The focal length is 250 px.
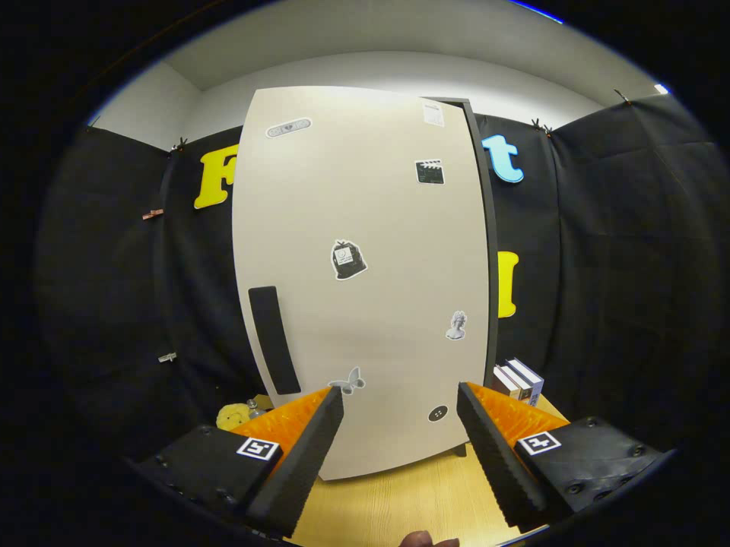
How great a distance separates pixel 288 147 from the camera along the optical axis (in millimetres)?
257

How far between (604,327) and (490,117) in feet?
3.50

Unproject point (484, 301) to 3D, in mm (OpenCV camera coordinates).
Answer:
(182, 48, 347)

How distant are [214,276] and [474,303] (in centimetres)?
85.8

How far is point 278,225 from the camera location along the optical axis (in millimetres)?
263

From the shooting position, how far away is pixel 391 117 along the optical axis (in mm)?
289

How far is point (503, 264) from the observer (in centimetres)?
79.0

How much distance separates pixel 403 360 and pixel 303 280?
0.591ft

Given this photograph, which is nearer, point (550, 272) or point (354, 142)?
point (354, 142)

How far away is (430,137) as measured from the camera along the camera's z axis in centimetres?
30.6

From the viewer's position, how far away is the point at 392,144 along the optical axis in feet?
0.96

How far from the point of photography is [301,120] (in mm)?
257

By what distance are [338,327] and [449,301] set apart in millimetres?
158

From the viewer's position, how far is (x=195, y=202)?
803 millimetres

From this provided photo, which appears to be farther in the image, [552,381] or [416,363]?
[552,381]

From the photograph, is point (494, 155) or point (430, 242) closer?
point (430, 242)

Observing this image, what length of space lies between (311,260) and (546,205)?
95.1 cm

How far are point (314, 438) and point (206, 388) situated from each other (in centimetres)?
108.6

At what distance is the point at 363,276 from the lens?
29.5 centimetres

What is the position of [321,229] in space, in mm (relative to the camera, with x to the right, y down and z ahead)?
(-50, -57, 277)

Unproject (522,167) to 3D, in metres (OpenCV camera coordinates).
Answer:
(0.598, -0.495, 0.755)
